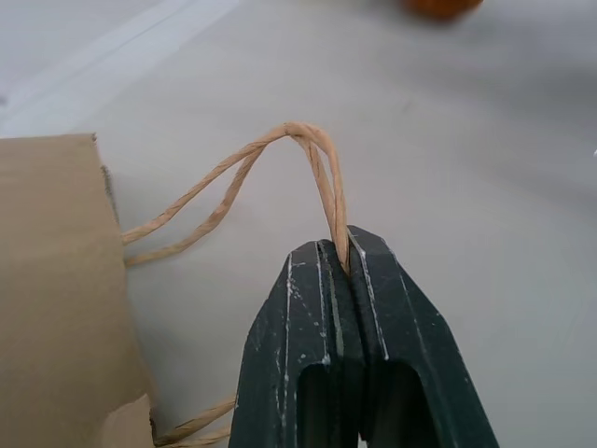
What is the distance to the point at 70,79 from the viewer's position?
0.226 metres

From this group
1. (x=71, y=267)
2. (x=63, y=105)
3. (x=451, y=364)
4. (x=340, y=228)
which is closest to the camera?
(x=451, y=364)

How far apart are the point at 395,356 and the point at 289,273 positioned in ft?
0.084

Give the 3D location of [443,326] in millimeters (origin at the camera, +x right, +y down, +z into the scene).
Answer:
(24, 17, 62)

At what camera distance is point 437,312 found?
6.5cm

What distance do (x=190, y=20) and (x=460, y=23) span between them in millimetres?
221

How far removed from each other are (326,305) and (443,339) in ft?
0.066

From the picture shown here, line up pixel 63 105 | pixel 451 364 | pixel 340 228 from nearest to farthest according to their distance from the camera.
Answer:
pixel 451 364 → pixel 340 228 → pixel 63 105

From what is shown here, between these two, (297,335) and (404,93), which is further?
(404,93)

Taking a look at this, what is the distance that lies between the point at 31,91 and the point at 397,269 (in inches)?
9.73

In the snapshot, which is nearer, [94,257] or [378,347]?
[378,347]

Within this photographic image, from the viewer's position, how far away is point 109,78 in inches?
9.03

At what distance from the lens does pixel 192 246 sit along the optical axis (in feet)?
0.462

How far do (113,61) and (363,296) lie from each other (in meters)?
0.255

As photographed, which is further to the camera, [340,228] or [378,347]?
[340,228]

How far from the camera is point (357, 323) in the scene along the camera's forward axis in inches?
2.53

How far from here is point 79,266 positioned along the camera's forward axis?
0.112m

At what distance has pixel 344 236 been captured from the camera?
0.081 metres

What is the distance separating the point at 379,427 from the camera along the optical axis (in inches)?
2.38

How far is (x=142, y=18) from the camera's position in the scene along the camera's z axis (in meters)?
0.283

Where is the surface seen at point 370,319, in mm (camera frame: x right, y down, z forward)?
(12, 16, 62)

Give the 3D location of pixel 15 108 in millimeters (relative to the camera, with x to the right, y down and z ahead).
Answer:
(-161, -65, 204)

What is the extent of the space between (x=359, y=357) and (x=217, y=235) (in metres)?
0.096
